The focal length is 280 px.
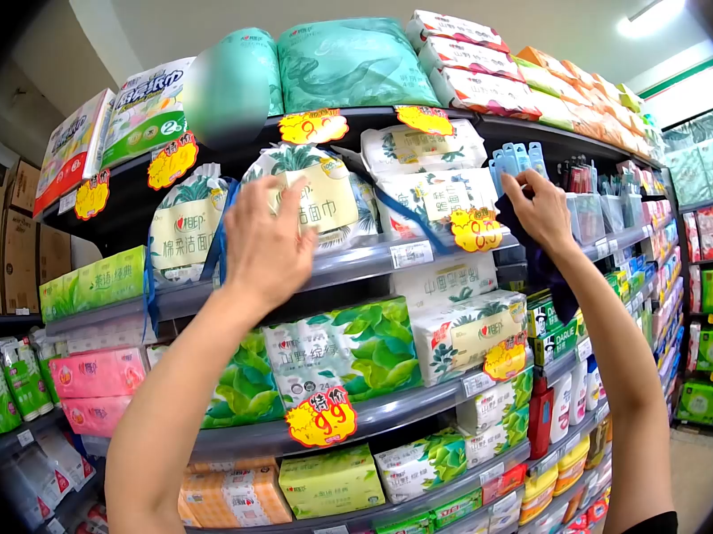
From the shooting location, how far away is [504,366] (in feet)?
1.25

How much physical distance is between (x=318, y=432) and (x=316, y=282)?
0.677 ft

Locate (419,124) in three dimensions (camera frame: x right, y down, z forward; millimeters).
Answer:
(95, -219, 369)

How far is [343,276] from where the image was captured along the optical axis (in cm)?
34.9

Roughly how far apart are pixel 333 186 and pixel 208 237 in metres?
0.18

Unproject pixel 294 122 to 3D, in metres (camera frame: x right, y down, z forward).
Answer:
(-0.088, -0.205, 0.342)

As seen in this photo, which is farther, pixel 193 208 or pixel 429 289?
pixel 429 289

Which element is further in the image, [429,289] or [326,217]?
[429,289]

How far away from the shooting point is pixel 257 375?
1.169ft

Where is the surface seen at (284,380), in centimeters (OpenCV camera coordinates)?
(-10.5, 16.5, 36.5)

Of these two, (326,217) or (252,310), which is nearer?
(252,310)

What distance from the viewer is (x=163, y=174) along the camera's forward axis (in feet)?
1.00

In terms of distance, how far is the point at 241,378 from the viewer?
13.77 inches

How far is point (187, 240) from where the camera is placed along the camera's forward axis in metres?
0.32

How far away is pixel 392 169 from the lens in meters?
0.41

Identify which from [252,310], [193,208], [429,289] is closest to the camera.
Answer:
[252,310]

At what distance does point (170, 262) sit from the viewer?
315mm

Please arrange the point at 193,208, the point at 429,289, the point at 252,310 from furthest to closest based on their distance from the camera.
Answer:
the point at 429,289
the point at 193,208
the point at 252,310

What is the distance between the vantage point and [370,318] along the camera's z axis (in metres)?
0.38

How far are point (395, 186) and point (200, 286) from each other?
1.015ft

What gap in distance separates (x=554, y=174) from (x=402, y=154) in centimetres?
49.8

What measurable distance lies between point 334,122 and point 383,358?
0.35m

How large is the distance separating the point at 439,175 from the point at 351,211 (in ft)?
0.54
